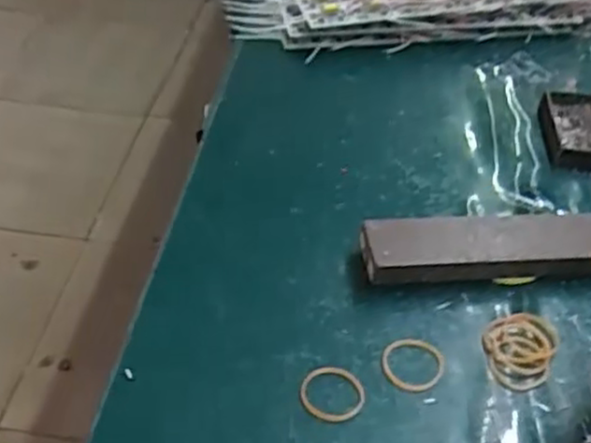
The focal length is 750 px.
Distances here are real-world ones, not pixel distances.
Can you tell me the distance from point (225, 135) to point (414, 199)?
0.131 metres

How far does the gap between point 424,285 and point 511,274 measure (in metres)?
0.050

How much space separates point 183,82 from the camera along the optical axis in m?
1.530

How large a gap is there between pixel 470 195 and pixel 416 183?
3.5 cm

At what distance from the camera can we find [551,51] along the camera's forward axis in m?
0.575

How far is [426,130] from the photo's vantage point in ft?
1.636

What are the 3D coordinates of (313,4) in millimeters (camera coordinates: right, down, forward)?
(14, -163, 560)

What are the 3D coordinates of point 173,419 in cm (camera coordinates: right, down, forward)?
(-5.5, 9.0, 33.9)

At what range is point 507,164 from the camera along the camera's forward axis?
0.470 metres

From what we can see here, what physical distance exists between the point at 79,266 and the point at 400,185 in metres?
1.125

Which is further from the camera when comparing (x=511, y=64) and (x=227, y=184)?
(x=511, y=64)

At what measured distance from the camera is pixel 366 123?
0.500 meters

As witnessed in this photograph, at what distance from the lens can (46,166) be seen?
5.333 feet

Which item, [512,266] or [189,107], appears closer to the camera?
[512,266]

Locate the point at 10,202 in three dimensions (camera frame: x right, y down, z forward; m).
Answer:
(-0.590, -0.040, 1.554)

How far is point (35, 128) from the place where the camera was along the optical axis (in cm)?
165.3

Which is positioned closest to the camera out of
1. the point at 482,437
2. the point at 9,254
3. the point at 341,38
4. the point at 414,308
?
the point at 482,437

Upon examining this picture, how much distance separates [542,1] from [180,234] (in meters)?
0.341

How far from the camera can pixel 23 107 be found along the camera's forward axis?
166.5 centimetres

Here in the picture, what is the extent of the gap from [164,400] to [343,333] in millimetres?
96

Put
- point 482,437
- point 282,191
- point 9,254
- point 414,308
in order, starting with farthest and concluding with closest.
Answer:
point 9,254 → point 282,191 → point 414,308 → point 482,437

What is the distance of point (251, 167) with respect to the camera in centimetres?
46.3

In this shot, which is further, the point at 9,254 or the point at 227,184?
the point at 9,254
